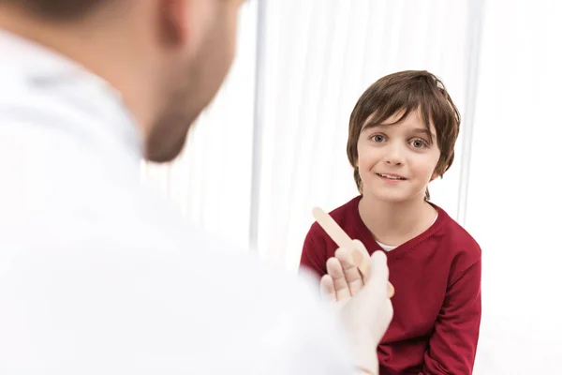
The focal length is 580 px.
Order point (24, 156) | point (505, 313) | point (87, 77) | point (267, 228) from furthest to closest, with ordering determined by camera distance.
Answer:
point (267, 228), point (505, 313), point (87, 77), point (24, 156)

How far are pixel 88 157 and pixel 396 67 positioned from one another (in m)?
1.72

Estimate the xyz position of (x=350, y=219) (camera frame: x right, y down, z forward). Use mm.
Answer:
(131, 61, 1083)

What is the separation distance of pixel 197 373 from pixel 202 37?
0.17m

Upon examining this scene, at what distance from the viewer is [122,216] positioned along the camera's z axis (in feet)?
0.69

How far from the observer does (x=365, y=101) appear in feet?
3.41

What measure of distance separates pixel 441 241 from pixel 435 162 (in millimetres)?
141

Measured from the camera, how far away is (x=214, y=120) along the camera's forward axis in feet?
6.70

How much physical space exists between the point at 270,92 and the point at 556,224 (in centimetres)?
101

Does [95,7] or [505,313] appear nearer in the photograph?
[95,7]

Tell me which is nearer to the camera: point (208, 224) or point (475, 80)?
point (475, 80)

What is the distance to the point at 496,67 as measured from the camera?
1.77m

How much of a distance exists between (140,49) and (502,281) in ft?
5.71

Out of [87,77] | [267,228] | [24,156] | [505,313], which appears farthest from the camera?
[267,228]

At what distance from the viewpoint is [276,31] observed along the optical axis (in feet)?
6.40

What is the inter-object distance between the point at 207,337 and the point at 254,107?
1.83 m

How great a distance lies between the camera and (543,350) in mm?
1437

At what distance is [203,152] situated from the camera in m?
2.07

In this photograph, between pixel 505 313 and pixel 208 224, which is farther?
pixel 208 224

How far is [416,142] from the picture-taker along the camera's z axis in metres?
1.00

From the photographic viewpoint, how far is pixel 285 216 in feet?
6.59

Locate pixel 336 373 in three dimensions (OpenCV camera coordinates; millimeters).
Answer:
(23, 78, 241)

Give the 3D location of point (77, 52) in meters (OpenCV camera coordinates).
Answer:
(-0.09, -0.06, 0.26)
